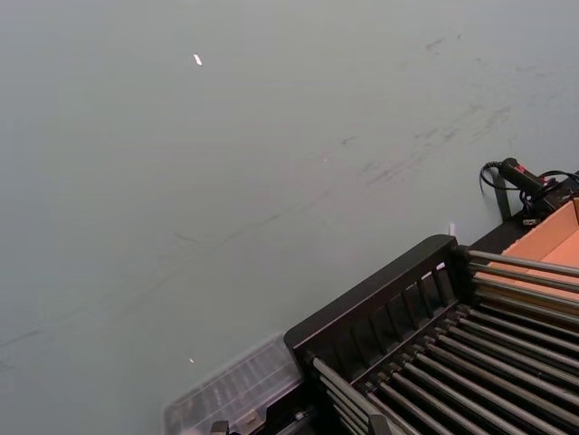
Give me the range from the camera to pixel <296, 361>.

36.3 centimeters

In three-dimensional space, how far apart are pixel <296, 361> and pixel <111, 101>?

31.2 centimeters

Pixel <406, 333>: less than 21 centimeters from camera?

No

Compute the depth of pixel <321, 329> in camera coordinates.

35.5 centimeters

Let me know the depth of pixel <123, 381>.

42.0 centimeters

